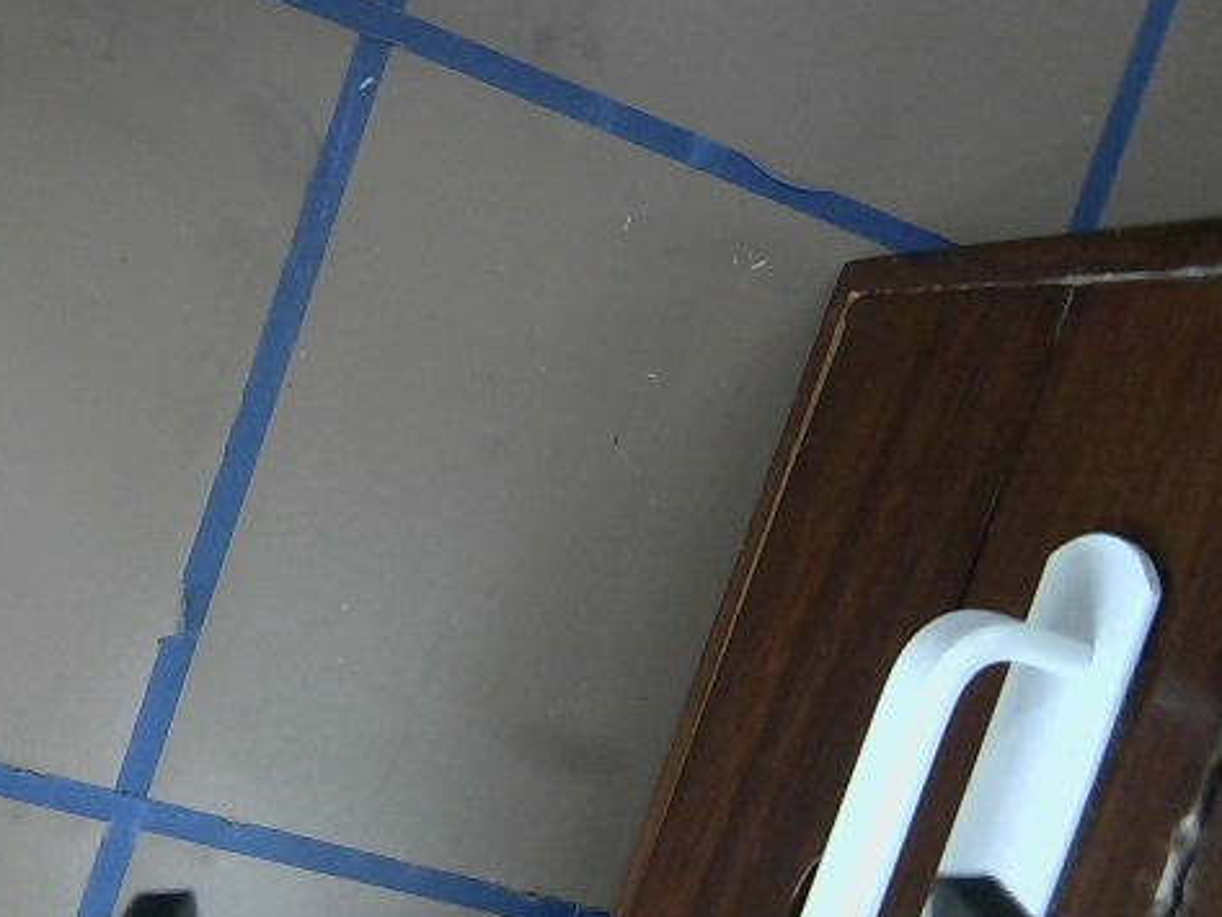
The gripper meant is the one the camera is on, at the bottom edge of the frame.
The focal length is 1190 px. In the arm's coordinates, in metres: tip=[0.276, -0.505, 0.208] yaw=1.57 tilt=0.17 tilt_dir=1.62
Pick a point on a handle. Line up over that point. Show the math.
Handle: at (1073, 652)
Where the gripper would land: (395, 605)
Error right in the picture: about 0.112 m
Error up in the picture: about 0.016 m (measured parallel to the ground, though from here the point appears below the landing spot)
Picture right, in the arm's axes = (cos(yaw), sin(yaw)) = (cos(1.57), sin(1.57)) = (0.001, 1.000)
Picture up, in the arm's axes = (-sin(yaw), cos(yaw)) = (-1.000, 0.001)
Move = error right * picture right + error up * picture up = 0.112 * (0.001, 1.000) + 0.016 * (-1.000, 0.001) = (-0.016, 0.112) m
Target = tip + move = (0.276, -0.505) + (-0.016, 0.112) = (0.260, -0.393) m
Length of the move = sqrt((-0.016)^2 + 0.112^2) = 0.113 m
Lined up to begin with (within 0.02 m)? 0.113 >= 0.02, so no
